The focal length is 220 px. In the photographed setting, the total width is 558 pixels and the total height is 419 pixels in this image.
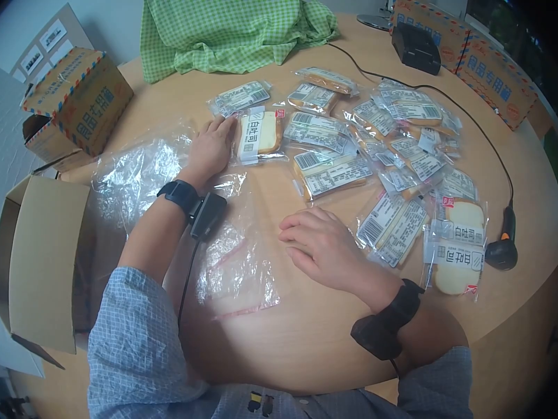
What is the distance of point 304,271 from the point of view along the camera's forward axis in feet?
0.828

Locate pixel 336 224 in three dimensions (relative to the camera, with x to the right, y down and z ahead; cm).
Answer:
(7.3, 1.8, 26.3)

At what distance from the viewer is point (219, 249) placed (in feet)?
0.988

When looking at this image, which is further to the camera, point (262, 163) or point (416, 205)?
point (262, 163)

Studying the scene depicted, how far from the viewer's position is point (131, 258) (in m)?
0.207

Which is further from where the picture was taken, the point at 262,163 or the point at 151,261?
the point at 262,163

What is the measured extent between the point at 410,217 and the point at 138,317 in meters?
0.368

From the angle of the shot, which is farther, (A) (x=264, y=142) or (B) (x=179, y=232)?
(A) (x=264, y=142)

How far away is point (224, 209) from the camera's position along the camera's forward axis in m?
0.316

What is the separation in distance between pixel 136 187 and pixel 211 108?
22.9cm

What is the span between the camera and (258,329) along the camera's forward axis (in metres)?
0.255

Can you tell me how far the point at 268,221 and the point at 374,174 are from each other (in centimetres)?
18.3

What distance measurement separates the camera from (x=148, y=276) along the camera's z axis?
212 millimetres

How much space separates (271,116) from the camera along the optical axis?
36.2cm

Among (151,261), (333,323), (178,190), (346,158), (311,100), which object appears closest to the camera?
(151,261)

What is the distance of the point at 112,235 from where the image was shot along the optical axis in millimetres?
315

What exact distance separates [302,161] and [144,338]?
0.313m

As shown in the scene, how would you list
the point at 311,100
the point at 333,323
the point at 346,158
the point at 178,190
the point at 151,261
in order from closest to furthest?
the point at 151,261 < the point at 333,323 < the point at 178,190 < the point at 346,158 < the point at 311,100

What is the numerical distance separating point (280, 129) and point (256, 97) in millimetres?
116

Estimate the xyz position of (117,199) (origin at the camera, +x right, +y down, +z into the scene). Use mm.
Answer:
(-309, -22, 325)

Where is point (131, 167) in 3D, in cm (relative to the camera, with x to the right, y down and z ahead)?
(-29.1, -8.7, 34.7)

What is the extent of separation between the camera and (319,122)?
0.350 meters

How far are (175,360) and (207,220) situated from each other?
0.194 meters
